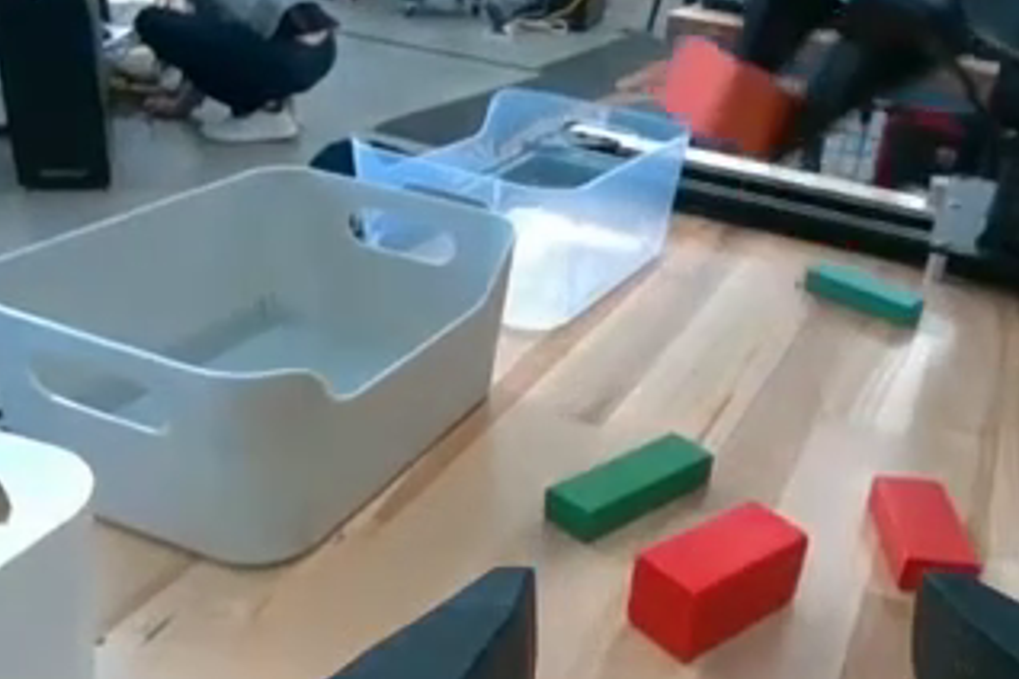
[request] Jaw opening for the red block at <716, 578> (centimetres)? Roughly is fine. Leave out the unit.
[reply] 4
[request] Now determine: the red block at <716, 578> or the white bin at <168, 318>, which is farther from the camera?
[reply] white bin
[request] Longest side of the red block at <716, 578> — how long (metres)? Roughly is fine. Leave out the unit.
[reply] 0.07
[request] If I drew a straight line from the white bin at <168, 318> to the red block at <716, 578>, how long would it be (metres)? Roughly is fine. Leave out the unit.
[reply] 0.28
